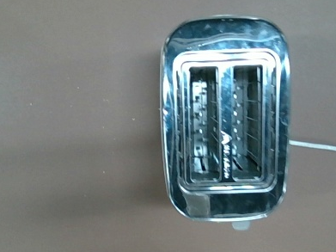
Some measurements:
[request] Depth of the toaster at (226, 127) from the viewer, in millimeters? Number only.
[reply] 402
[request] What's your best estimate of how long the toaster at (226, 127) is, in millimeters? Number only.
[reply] 248
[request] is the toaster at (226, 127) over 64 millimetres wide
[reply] Yes
